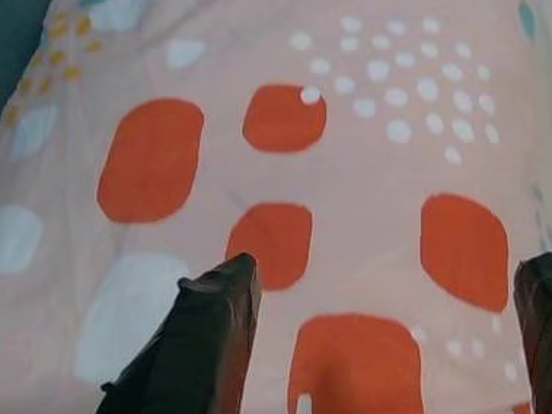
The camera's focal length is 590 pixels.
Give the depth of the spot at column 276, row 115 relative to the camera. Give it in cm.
Depth: 28.4 cm.
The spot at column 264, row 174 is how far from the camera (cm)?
26.1 cm, roughly.
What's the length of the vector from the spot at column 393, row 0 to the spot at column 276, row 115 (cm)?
They're about 11.0 cm apart.
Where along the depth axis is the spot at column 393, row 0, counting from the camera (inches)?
Roughly 13.0 in.
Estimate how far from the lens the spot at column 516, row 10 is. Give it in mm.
It's 357 mm away.
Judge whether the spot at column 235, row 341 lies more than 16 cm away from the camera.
No.
